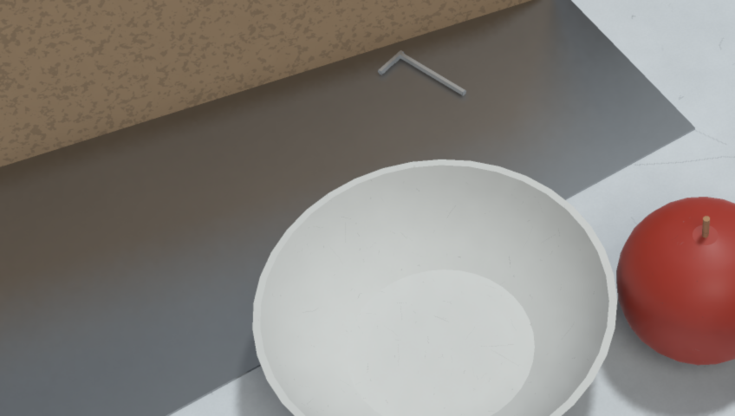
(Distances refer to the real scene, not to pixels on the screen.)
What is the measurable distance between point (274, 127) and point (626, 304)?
20.0 centimetres

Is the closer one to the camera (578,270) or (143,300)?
(578,270)

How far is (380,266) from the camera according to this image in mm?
651

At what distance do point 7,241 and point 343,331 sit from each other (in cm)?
16.5

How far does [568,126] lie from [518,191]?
0.235 ft

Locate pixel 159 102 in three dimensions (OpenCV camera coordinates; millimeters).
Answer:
(-96, -49, 722)

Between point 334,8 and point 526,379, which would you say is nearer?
point 526,379

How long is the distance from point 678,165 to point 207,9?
21.6 cm

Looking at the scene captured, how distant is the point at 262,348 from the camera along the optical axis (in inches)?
23.60

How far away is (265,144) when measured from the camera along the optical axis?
0.711 metres

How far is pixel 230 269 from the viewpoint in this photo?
2.201 feet

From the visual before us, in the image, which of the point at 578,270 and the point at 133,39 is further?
the point at 133,39

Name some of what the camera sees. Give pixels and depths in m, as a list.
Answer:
- hex key (421, 68): 0.724 m

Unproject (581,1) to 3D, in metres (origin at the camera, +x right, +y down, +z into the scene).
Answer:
(0.101, -0.098, 0.742)

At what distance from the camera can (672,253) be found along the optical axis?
1.901 ft

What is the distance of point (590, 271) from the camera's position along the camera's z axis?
2.006ft

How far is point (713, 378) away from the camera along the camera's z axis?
2.006 feet

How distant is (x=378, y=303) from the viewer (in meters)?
0.646
